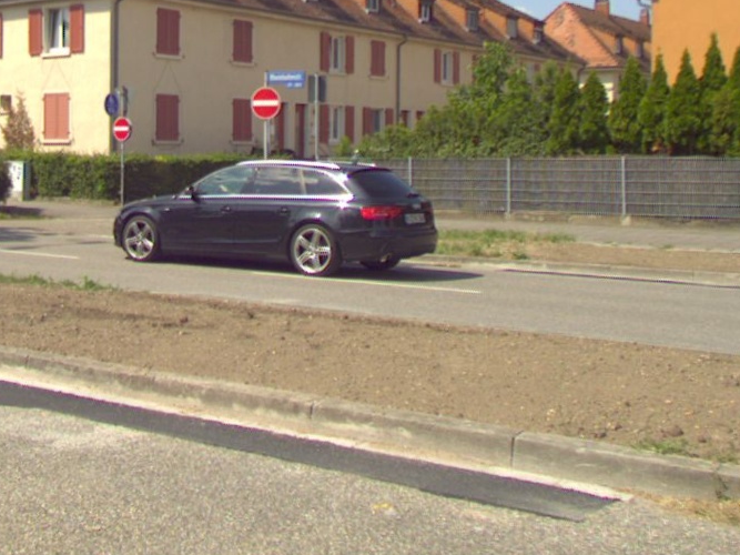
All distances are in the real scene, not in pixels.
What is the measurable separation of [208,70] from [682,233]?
19.3 metres

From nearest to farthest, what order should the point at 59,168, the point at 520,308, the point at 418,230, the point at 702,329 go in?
the point at 702,329
the point at 520,308
the point at 418,230
the point at 59,168

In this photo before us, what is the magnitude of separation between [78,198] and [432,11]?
26.7 m

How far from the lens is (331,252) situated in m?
13.8

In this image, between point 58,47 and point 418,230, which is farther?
point 58,47

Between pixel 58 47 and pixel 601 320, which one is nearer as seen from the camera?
pixel 601 320

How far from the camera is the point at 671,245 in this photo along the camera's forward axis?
18.9 metres

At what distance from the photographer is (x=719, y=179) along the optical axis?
21565mm

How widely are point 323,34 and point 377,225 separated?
3042 centimetres

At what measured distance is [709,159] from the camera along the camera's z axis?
851 inches

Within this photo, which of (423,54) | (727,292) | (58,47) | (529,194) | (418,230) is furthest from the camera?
(423,54)

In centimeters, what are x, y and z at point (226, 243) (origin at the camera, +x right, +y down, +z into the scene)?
(-184, -39, 1449)

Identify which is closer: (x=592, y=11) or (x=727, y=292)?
(x=727, y=292)

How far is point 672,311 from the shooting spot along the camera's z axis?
12.0 meters

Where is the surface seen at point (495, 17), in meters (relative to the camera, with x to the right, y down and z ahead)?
(6.28, -12.91, 58.87)

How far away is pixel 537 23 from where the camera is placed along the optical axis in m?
62.4

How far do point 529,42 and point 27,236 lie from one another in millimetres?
45143

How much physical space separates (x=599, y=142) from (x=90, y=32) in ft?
54.1

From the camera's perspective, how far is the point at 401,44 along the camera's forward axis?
47.9 metres

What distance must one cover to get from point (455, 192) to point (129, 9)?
2230 centimetres

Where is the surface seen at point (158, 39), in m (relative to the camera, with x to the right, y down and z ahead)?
(-6.50, -7.20, 34.07)

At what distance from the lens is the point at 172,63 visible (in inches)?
1366

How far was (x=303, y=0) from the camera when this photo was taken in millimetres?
42448
